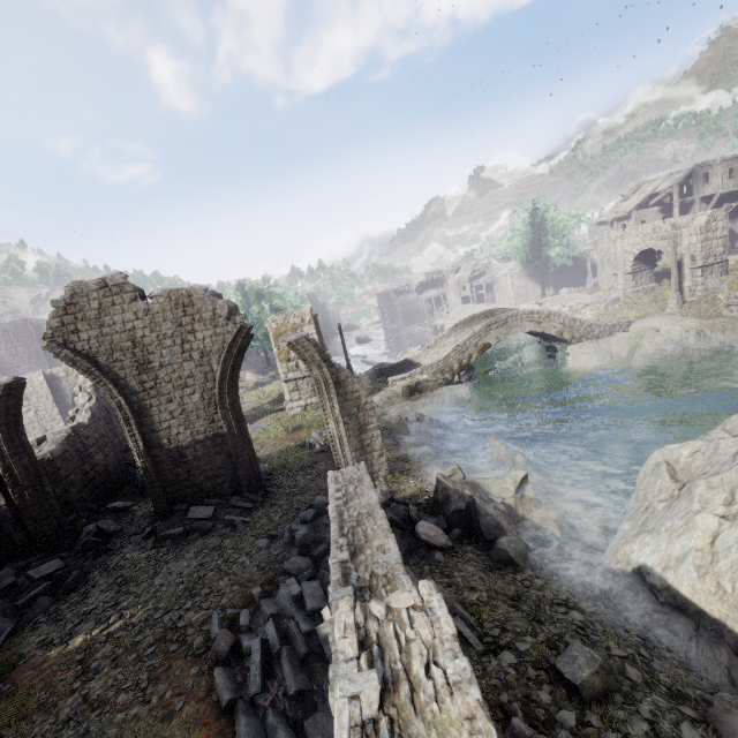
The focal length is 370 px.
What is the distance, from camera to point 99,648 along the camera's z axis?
704cm

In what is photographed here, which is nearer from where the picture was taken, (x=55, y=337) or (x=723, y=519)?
(x=723, y=519)

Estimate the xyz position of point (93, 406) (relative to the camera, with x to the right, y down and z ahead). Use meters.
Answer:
(-12.36, 1.68, 16.58)

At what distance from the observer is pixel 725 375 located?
750 inches

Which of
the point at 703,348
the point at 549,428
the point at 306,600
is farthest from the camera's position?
the point at 703,348

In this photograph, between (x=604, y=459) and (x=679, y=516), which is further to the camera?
(x=604, y=459)

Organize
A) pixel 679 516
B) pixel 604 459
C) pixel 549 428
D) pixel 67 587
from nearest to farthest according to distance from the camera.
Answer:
pixel 679 516, pixel 67 587, pixel 604 459, pixel 549 428

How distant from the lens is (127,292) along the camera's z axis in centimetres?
1041

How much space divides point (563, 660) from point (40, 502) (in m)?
13.7

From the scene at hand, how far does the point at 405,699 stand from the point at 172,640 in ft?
22.3

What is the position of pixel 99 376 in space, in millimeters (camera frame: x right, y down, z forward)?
(-7628, 212, 10453)

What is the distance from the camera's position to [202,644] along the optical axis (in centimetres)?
671

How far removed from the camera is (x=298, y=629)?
611 cm

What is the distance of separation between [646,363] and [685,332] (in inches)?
153

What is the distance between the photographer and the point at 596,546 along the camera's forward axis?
9711mm

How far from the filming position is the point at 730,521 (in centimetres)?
675

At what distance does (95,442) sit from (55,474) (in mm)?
3032

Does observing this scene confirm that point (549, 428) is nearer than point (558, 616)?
No

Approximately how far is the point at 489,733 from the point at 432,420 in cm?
1795

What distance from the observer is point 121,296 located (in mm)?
10398

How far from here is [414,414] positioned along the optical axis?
67.6 feet

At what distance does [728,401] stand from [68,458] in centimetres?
2830

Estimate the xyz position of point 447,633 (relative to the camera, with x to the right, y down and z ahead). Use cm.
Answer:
(55, 184, 257)
